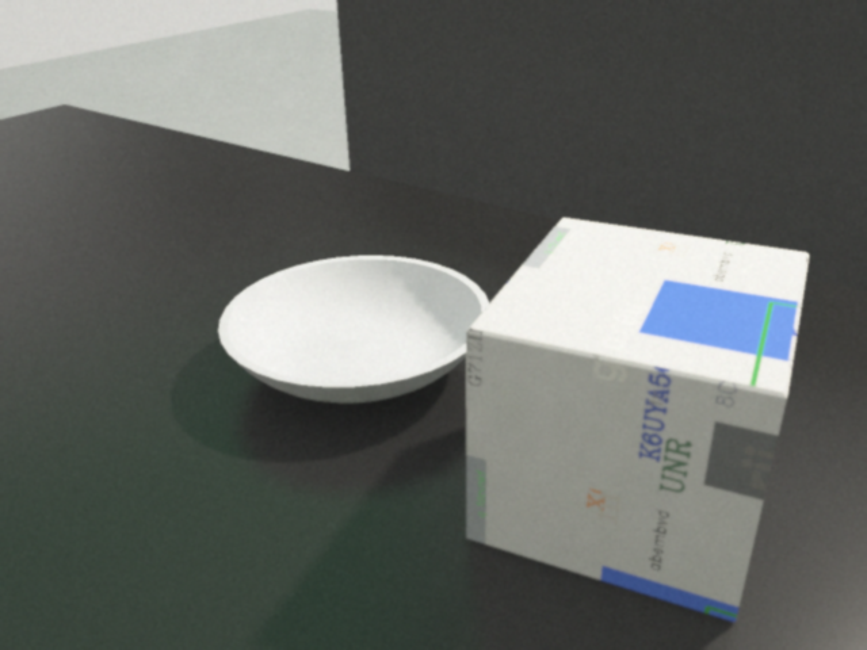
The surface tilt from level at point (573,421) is 90°.
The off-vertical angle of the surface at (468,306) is 34°.
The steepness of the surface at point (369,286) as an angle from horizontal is 47°.
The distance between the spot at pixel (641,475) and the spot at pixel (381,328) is 0.151 metres.
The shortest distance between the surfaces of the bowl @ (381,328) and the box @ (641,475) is 0.024 metres.
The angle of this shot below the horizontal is 29°.
